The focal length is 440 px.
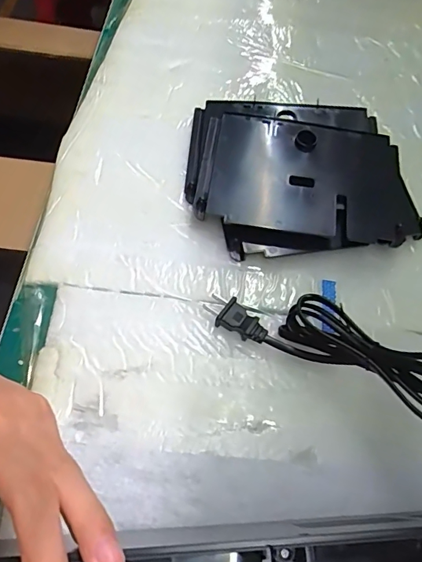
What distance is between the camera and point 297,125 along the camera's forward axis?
421mm

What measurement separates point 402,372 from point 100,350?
22.2 cm

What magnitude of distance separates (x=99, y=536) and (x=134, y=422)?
155 mm

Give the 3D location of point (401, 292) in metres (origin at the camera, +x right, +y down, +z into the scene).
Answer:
(0.164, 0.010, 0.381)

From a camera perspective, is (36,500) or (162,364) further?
(162,364)

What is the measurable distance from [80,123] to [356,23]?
346 mm

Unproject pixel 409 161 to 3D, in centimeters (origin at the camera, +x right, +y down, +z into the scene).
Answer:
(20.2, -12.2, 44.5)

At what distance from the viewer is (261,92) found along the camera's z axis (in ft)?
1.587

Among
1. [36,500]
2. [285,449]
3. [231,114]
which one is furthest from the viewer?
[231,114]

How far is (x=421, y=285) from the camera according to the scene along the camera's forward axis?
1.264 feet

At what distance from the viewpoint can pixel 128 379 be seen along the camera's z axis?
0.344 meters

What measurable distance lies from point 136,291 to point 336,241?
17.5 cm

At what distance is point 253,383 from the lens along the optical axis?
345mm

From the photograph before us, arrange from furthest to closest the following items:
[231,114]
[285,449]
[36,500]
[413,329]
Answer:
[231,114], [413,329], [285,449], [36,500]

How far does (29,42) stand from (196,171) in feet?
2.800

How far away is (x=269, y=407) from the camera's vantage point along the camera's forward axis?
1.111ft

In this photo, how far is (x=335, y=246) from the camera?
0.382 meters

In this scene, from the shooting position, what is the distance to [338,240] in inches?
14.83

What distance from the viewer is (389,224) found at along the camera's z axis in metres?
0.381

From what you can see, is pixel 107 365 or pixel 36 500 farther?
pixel 107 365

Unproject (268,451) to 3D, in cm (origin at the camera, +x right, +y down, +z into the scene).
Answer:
(4.2, 12.4, 32.7)

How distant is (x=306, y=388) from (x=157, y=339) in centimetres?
12.3

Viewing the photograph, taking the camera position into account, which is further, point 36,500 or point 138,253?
point 138,253
